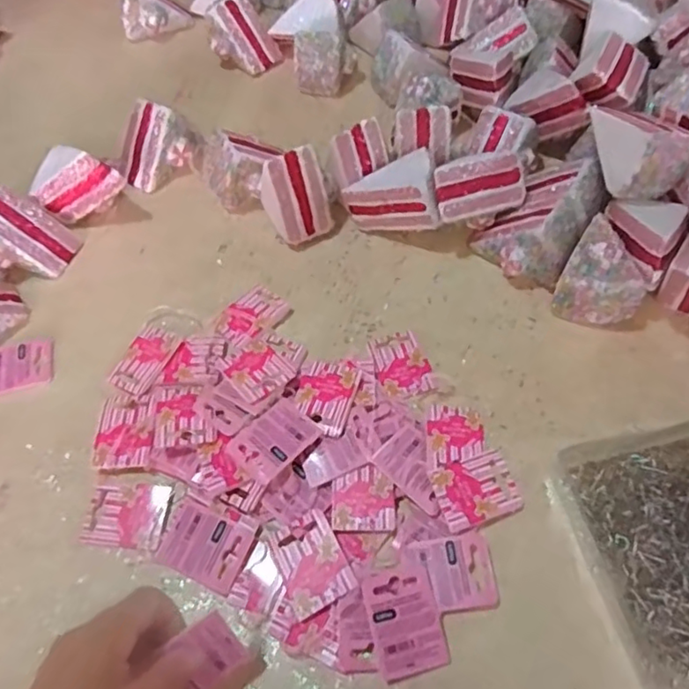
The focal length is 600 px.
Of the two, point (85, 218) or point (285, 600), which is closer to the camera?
point (285, 600)

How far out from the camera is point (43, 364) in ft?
1.803

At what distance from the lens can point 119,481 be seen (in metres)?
0.485

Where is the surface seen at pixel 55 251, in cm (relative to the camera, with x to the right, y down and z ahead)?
(-28.3, -9.3, 60.0)

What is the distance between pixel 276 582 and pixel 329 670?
0.066 metres

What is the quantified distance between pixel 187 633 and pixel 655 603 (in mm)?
306

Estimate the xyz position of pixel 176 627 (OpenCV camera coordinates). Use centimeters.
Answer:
(-9.9, 16.7, 37.2)

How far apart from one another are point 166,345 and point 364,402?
0.184 meters

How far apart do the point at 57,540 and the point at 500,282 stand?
0.422 metres

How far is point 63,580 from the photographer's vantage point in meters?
0.458

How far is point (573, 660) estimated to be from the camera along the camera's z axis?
406mm

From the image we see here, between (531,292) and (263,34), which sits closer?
(531,292)

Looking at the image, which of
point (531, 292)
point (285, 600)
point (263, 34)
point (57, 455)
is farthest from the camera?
point (263, 34)

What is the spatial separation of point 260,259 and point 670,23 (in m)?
0.474

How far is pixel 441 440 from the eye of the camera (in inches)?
18.73

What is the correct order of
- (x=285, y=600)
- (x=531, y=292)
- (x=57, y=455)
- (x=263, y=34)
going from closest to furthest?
(x=285, y=600), (x=57, y=455), (x=531, y=292), (x=263, y=34)

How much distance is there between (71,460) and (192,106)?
442 millimetres

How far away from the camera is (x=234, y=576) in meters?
0.442

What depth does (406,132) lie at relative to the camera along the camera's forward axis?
563 mm

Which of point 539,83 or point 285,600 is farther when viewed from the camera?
point 539,83

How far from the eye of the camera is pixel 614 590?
16.59 inches

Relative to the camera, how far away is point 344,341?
1.764ft

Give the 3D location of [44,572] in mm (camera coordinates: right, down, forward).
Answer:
(-220, 166, 462)
